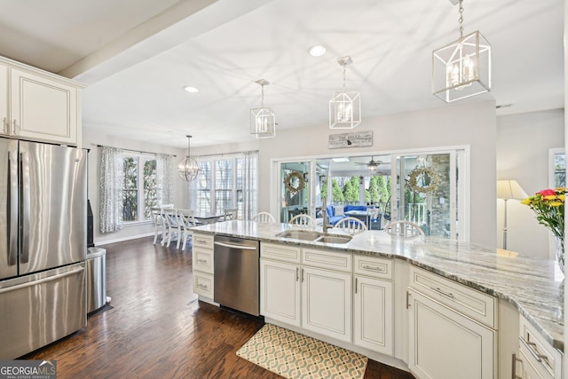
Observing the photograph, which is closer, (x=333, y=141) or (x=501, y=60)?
(x=501, y=60)

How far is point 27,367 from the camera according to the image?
184 centimetres

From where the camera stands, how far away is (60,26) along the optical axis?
183cm

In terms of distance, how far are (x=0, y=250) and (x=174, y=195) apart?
19.3ft

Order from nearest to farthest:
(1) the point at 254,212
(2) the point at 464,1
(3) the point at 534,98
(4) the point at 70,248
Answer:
(2) the point at 464,1 → (4) the point at 70,248 → (3) the point at 534,98 → (1) the point at 254,212

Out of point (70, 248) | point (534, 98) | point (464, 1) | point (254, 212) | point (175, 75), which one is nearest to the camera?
point (464, 1)

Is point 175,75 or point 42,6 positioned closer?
point 42,6

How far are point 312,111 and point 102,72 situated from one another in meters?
2.77

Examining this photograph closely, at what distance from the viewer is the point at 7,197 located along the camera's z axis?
1804mm

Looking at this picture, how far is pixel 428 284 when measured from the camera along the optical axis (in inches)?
61.9

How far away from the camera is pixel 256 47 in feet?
6.95

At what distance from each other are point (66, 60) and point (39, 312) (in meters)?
2.26

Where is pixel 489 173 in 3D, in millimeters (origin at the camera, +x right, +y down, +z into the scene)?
(2925, -227, 3438)

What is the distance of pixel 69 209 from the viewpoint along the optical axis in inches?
84.0

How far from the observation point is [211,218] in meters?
5.32

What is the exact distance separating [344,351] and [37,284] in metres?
2.58

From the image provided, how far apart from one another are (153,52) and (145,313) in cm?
260

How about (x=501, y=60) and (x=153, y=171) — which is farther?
(x=153, y=171)

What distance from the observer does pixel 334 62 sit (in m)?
2.38

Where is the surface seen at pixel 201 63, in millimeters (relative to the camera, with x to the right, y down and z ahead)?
(-826, -1255, 2404)

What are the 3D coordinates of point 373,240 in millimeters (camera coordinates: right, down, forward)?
(825, 476, 2234)

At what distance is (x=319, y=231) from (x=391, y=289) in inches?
41.4

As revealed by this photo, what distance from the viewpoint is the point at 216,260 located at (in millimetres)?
2695
